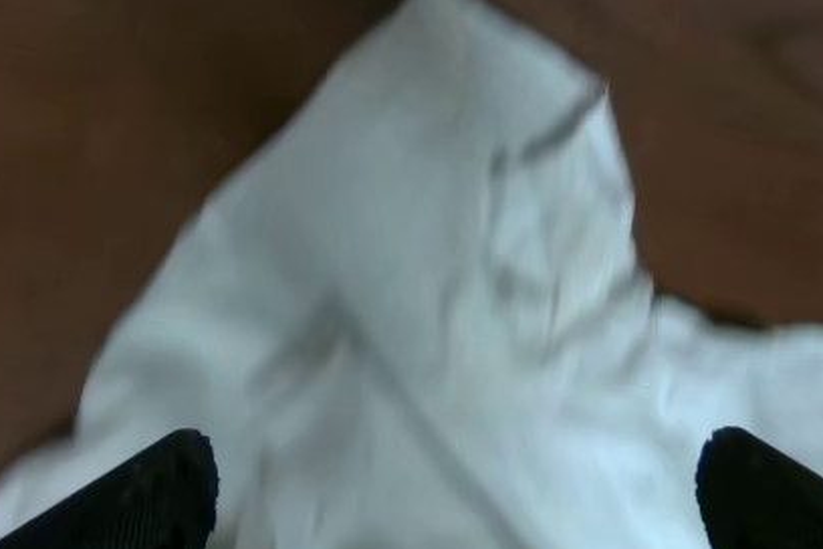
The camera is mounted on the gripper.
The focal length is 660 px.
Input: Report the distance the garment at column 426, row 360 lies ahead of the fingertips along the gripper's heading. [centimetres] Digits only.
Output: 15.5
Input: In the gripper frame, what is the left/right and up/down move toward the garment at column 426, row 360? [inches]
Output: left: 0.5 / down: 3.9
